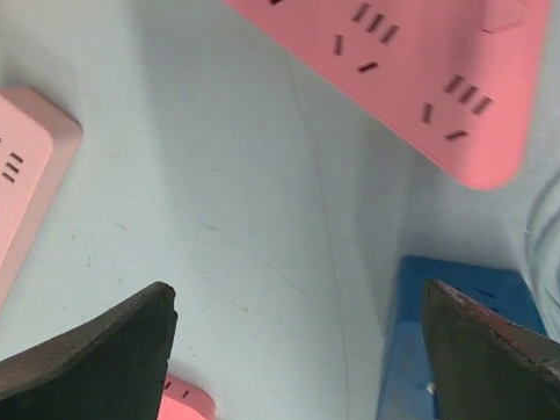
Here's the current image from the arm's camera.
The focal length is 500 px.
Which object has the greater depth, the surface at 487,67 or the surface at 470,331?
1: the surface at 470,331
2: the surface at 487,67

2

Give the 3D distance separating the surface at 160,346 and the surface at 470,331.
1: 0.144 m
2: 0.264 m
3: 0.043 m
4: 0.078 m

4

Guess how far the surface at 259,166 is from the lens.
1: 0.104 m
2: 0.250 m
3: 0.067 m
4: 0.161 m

2

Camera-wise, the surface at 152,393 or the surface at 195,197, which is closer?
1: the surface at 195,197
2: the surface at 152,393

2

